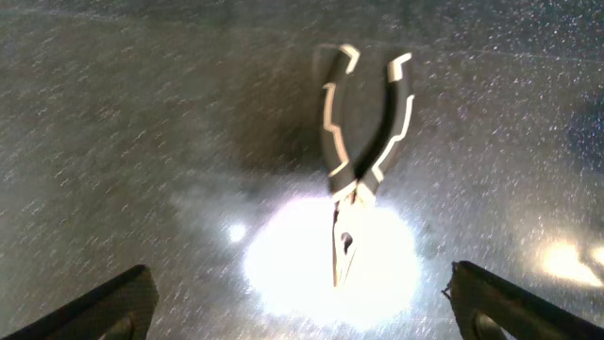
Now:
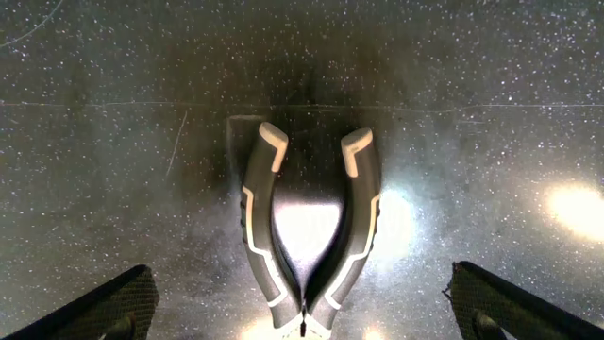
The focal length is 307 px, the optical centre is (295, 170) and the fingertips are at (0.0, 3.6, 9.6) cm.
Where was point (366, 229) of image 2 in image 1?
[403, 118]
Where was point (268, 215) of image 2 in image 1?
[341, 105]
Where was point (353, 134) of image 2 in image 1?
[397, 57]
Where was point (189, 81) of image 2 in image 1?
[296, 19]
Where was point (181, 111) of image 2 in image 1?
[289, 38]
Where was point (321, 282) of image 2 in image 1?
[369, 161]
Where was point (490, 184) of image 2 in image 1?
[484, 105]
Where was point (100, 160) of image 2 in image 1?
[229, 66]
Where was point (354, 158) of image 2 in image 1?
[400, 66]
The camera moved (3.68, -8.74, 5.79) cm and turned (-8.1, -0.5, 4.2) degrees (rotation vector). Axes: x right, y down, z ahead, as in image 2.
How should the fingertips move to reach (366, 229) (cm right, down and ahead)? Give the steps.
Same point in image 1: (403, 118)
Lens distortion: small
Without the rotation = (403, 118) rotated by (8.1, 0.5, -4.2) degrees = (404, 63)
Shift in y = 63 - 229 = -166 px
Pixels from centre = 63 - 170 = -107 px
Depth = (focal length · move down - pixels from centre · move ahead) / shift = (307 · (-8.74) - (-107) · 5.79) / (-166) = (-2683.18 - (-619.53)) / (-166) = -2063.65 / (-166) = 12.4 cm
Right of the camera = (x - centre x) · depth / focal length = (366 - 295) · 12.4 / 307 = 2.9 cm
Down from the camera = (y - centre y) · depth / focal length = (229 - 170) · 12.4 / 307 = 2.4 cm
Offset = (right, down, depth) - fingertips = (2.9, 2.4, 12.4) - (0.0, 3.6, 9.6) = (2.9, -1.2, 2.8) cm
Between the fingers? no
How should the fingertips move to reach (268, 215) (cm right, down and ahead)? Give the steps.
Same point in image 1: (341, 105)
Lens distortion: small
Without the rotation = (341, 105) rotated by (8.1, 0.5, -4.2) degrees = (339, 54)
Shift in y = 54 - 215 = -161 px
Pixels from centre = 54 - 170 = -116 px
Depth = (focal length · move down - pixels from centre · move ahead) / shift = (307 · (-8.74) - (-116) · 5.79) / (-161) = (-2683.18 - (-671.64)) / (-161) = -2011.54 / (-161) = 12.5 cm
Right of the camera = (x - centre x) · depth / focal length = (268 - 295) · 12.5 / 307 = -1.1 cm
Down from the camera = (y - centre y) · depth / focal length = (215 - 170) · 12.5 / 307 = 1.8 cm
Offset = (right, down, depth) - fingertips = (-1.1, 1.8, 12.5) - (0.0, 3.6, 9.6) = (-1.1, -1.8, 2.9) cm
Between the fingers? no
